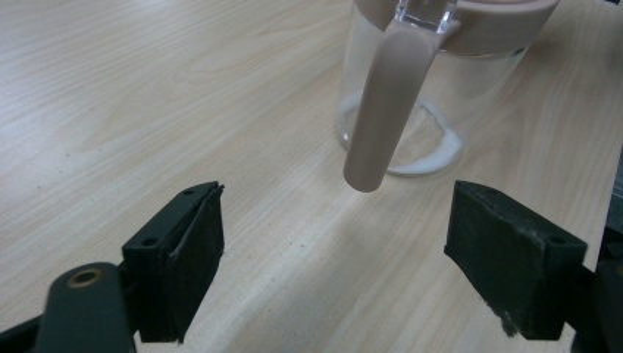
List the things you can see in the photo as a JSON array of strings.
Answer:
["clear container with a beige handle", "wood-grain tabletop", "black gripper fingers"]
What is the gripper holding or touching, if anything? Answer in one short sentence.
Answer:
The gripper is open and isn't holding anything.
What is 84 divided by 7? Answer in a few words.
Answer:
It's 12
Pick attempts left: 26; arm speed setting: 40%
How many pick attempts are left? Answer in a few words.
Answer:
26 attempts
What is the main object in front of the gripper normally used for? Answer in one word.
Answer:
Pouring
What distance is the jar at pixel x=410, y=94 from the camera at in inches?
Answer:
4.2 inches
